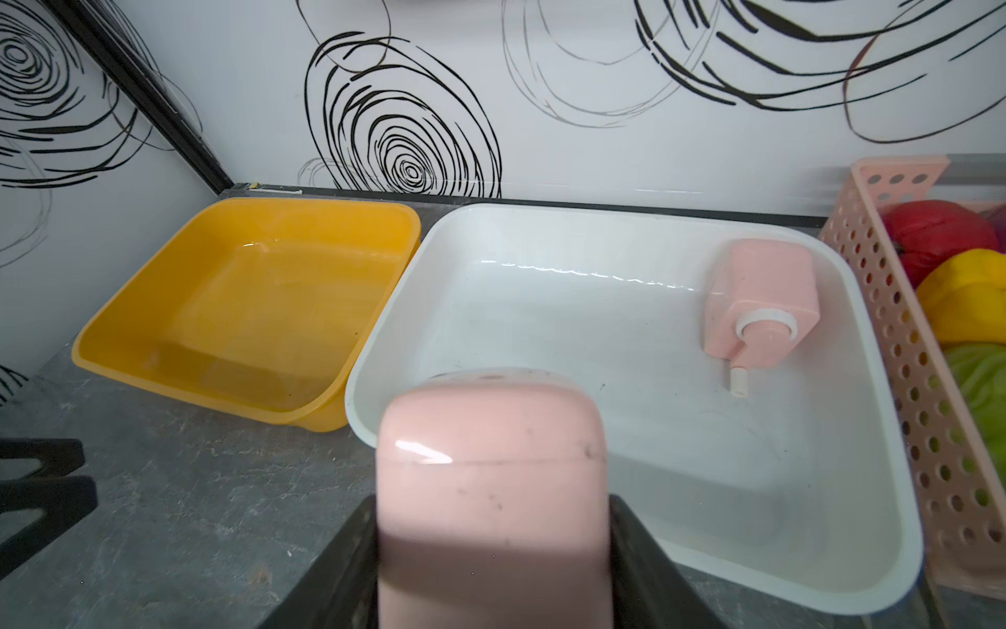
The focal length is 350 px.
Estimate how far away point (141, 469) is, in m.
0.359
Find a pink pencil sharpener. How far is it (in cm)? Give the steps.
Position in the image: (491, 469)
Opposite edges: (377, 502), (608, 498)
Size in the image = √((608 - 377)² + (502 - 498)²) = 231 px
Physical size ≈ 5.1 cm
Depth = focal length × physical size / size in the image = 350 × 5.1 / 231 = 7.7 cm
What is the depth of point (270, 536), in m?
0.299
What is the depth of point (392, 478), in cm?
7.8
